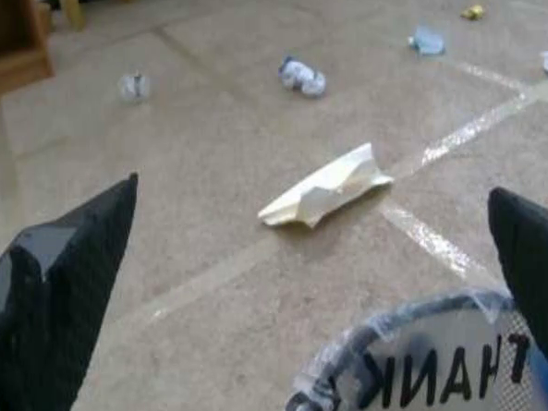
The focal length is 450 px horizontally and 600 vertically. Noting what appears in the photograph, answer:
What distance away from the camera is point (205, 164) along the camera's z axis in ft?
3.317

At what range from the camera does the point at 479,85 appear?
3.780 ft

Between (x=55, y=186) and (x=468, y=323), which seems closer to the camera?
(x=468, y=323)

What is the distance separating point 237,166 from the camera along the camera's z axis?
3.245 feet

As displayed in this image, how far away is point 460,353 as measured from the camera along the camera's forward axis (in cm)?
27.7

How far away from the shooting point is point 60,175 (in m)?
1.045

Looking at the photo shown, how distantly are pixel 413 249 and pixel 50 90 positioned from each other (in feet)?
4.094

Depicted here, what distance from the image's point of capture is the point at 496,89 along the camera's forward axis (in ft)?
3.717

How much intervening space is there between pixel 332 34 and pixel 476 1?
0.581 meters

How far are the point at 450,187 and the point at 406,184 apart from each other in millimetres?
81

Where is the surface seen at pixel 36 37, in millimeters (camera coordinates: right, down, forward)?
(-819, -436, 1558)

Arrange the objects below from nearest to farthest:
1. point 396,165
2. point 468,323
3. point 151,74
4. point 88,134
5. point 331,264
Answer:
1. point 468,323
2. point 331,264
3. point 396,165
4. point 88,134
5. point 151,74

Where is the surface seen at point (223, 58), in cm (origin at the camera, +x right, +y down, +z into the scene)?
(-16.6, -36.7, 150.3)

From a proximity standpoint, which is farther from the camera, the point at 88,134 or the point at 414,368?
the point at 88,134

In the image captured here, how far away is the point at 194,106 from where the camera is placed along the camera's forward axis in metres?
1.243

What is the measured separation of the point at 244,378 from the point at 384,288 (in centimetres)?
23.8

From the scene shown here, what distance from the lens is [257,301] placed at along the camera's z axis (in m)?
0.695

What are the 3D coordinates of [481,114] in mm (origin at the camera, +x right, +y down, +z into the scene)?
(485, -161, 1046)

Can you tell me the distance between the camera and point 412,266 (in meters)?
0.714

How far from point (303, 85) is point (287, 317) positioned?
649 mm

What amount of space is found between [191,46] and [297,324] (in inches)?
46.28

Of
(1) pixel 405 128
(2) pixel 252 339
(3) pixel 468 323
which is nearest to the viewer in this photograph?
(3) pixel 468 323

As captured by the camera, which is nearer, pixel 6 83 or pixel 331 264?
pixel 331 264
